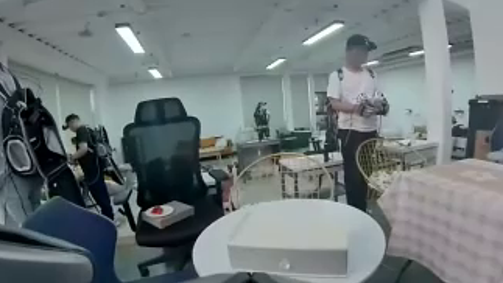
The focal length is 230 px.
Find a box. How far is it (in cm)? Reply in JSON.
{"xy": [277, 243], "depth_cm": 44.1}
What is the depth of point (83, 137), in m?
2.455
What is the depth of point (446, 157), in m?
2.517
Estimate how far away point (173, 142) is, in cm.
153.2
